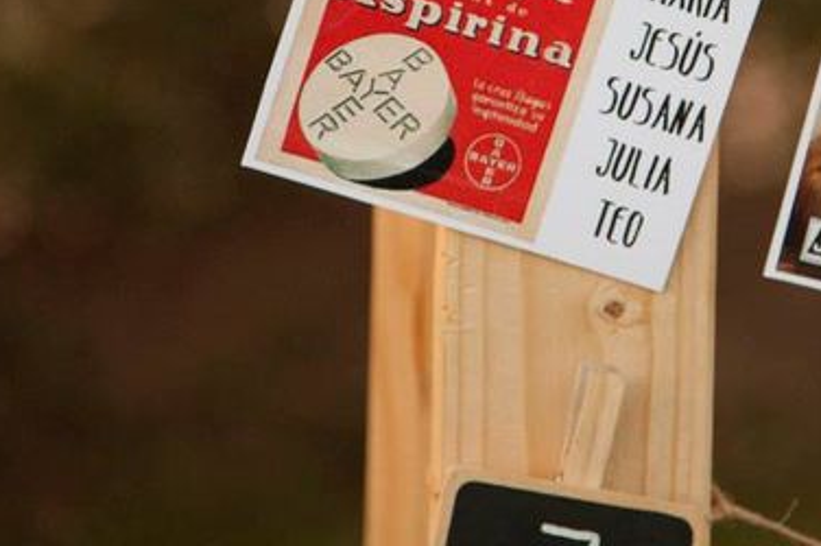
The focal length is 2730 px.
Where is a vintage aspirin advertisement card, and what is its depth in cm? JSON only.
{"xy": [516, 46], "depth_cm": 71.5}
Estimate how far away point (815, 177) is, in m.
0.722
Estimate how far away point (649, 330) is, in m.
0.717
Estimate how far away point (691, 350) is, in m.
0.716
